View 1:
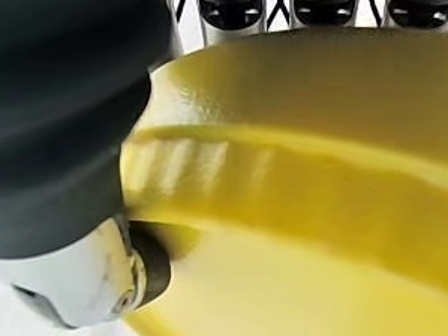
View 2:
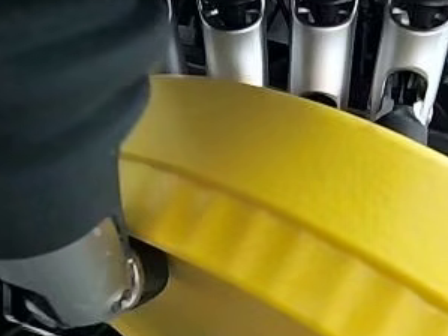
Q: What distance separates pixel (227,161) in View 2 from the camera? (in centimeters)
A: around 9.4 cm
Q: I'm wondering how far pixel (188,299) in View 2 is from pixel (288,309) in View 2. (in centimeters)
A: around 4.3 cm
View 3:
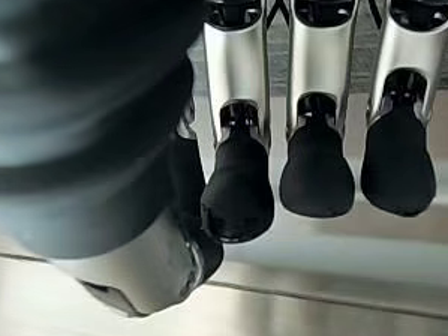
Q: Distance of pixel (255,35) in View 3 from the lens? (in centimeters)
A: around 13.0 cm
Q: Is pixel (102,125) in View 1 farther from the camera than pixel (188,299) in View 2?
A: no
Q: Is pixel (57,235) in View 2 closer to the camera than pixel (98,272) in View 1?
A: yes
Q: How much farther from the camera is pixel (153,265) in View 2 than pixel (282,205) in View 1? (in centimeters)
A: 2.1 cm
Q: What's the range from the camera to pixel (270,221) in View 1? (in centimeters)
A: around 8.5 cm
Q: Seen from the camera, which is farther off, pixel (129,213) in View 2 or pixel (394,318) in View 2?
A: pixel (129,213) in View 2
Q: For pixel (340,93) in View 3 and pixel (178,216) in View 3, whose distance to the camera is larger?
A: pixel (340,93) in View 3
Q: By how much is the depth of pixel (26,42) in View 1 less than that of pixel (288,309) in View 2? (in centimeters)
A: 2.4 cm
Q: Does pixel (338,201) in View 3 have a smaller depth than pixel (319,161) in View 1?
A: no
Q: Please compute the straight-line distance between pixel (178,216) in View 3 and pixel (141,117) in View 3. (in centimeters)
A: around 3.8 cm
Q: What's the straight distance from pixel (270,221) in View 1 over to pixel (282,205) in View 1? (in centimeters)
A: around 0.4 cm
